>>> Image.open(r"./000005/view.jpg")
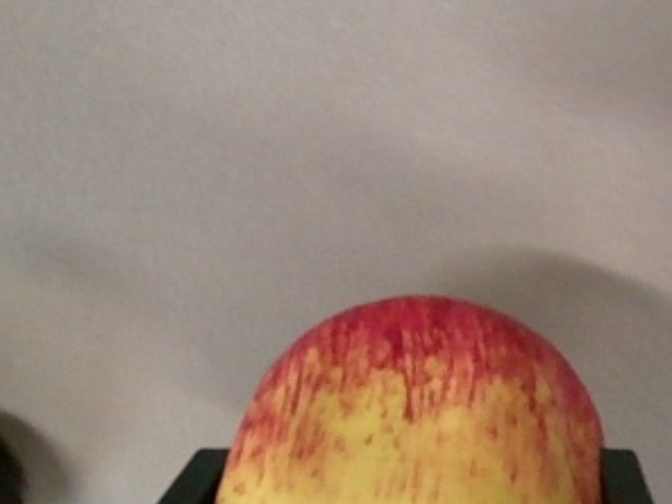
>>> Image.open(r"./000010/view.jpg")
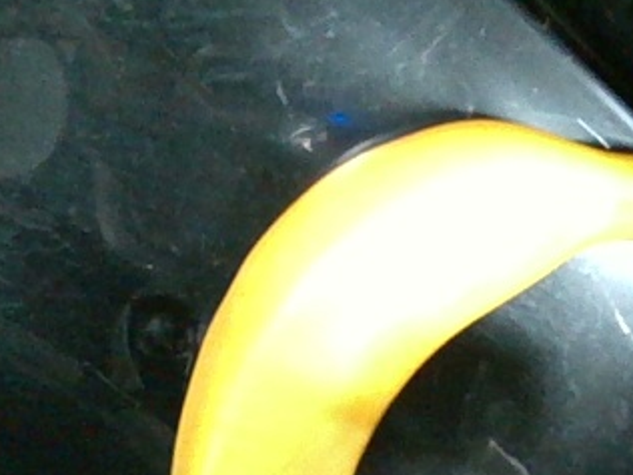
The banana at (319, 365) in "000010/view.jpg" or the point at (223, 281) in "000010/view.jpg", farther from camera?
the point at (223, 281) in "000010/view.jpg"
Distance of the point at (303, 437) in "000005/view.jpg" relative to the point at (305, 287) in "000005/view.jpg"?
8.2 cm
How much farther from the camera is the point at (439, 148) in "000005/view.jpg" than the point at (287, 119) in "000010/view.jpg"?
2.7 cm
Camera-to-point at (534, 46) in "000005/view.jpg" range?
18.0 cm
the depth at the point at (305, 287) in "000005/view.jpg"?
22.1 cm
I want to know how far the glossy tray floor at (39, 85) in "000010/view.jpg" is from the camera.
17.2 cm
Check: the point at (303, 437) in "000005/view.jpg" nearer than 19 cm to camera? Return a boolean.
true
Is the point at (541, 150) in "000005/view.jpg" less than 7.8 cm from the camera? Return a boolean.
false
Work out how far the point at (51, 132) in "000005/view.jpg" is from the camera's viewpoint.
23.0 cm
